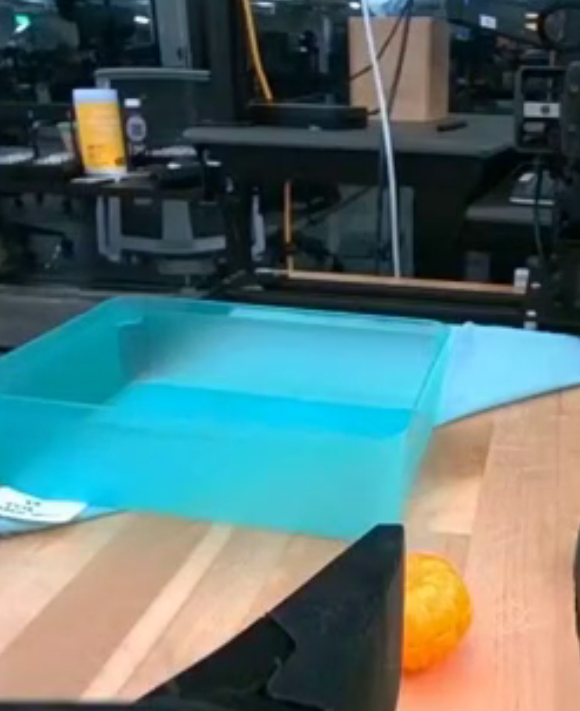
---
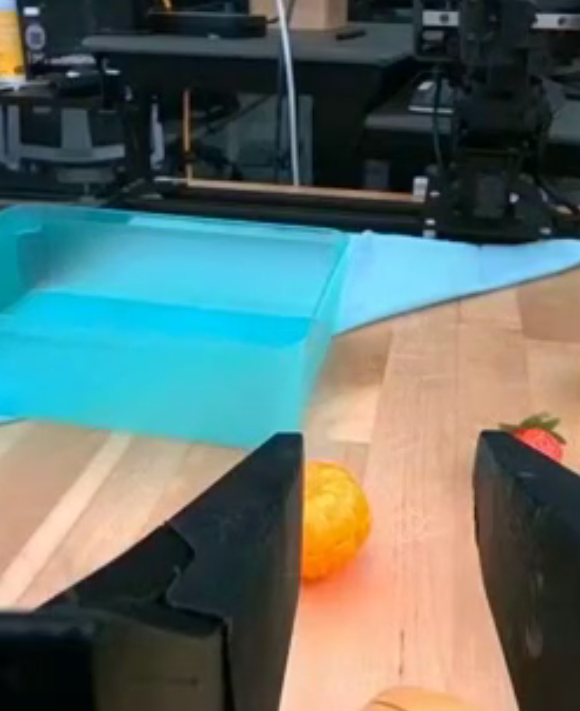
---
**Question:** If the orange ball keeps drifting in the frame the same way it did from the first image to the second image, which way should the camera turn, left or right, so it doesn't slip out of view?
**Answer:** Left

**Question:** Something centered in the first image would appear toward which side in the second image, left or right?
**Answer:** Left

